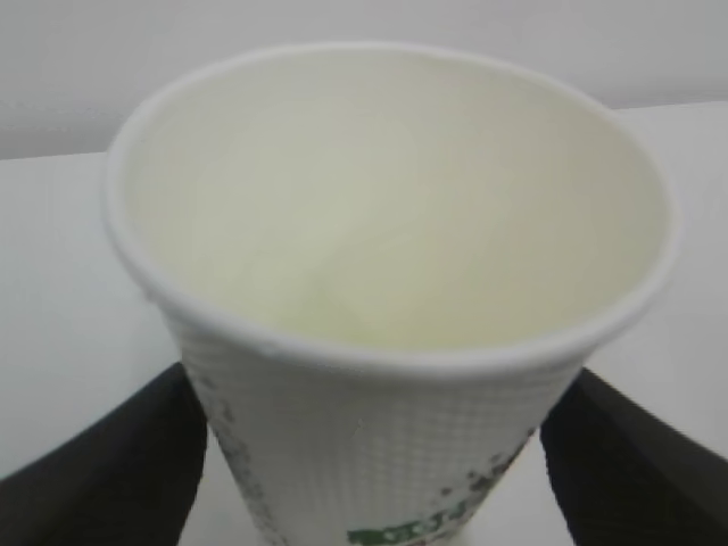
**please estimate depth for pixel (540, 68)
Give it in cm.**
about 37.0 cm

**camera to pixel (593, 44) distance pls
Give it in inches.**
about 14.5 in

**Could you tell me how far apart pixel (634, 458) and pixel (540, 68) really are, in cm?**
about 33.5 cm

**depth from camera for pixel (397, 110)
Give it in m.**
about 0.125 m

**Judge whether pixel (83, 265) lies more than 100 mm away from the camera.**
yes

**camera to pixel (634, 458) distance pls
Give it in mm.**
about 80 mm

